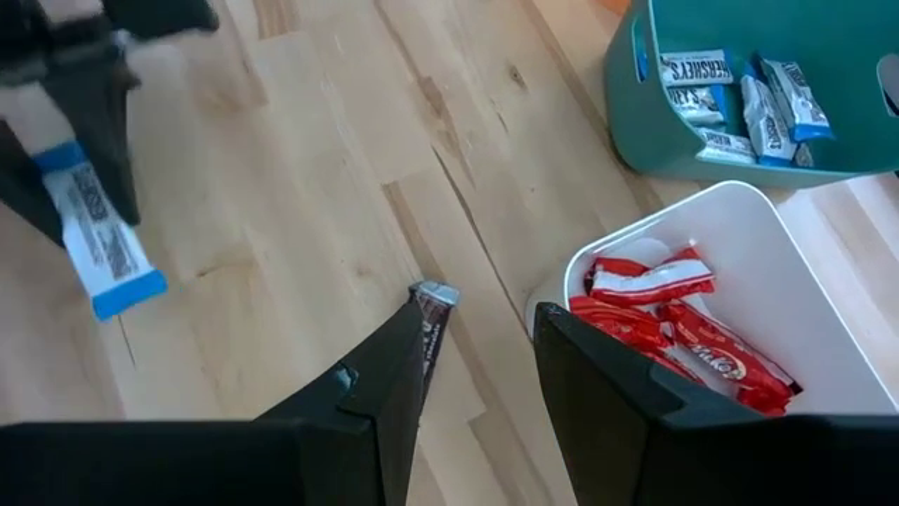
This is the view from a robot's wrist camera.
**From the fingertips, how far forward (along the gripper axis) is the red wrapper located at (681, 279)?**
16.6 cm.

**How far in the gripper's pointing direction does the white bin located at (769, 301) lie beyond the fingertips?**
14.5 cm.

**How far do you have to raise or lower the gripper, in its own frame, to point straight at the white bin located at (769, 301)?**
Down by 6.8 cm.

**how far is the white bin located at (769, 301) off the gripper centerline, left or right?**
Right by 18.0 cm.

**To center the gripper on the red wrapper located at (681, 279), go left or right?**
Right.

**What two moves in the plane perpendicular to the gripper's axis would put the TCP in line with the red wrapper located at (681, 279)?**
Right by 13.7 cm / down by 6.2 cm.

